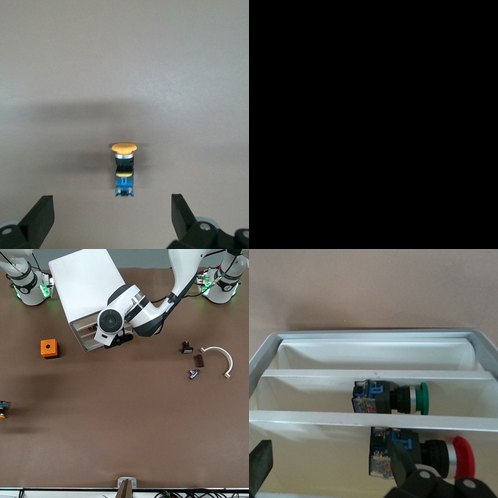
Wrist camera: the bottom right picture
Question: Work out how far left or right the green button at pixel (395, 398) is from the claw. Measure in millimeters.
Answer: 63 millimeters to the right.

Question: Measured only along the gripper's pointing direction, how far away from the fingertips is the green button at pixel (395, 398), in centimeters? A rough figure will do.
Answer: Around 5 centimeters forward.

